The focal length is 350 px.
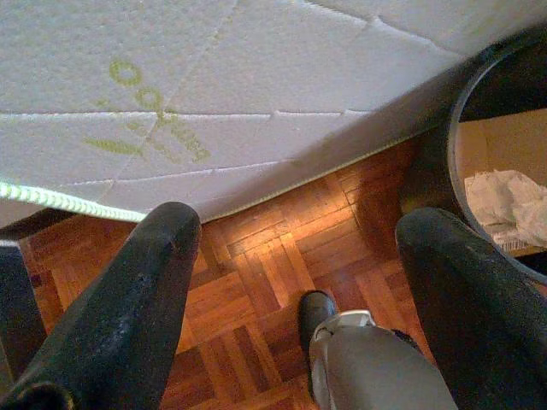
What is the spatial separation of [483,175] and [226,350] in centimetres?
50.3

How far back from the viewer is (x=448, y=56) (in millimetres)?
295

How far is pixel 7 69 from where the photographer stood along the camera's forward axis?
0.129 meters

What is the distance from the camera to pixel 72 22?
0.121m

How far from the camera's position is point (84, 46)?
0.435ft

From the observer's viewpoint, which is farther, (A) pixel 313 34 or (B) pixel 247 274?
(B) pixel 247 274

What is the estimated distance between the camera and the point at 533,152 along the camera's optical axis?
0.407 m

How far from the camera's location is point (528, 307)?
0.197ft

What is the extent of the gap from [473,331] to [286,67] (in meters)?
0.175

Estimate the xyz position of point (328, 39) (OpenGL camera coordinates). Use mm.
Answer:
(29, 92, -192)

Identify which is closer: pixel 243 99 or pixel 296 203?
pixel 243 99

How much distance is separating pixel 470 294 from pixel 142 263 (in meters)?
0.064

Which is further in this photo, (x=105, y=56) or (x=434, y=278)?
(x=105, y=56)

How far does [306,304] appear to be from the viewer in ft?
2.011

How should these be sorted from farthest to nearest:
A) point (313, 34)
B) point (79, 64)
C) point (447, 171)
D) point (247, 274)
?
point (247, 274) > point (447, 171) > point (313, 34) > point (79, 64)

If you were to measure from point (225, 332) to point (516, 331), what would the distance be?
0.625 m

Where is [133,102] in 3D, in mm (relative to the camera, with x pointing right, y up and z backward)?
(-73, 52, -177)

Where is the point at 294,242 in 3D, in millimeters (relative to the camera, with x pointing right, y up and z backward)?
(32, -68, -634)

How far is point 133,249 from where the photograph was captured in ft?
0.235

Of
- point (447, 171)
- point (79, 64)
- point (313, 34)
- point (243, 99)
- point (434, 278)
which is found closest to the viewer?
point (434, 278)

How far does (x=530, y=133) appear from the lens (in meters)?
0.410

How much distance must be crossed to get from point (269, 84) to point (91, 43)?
10.5 cm

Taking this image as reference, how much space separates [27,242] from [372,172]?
0.655 meters
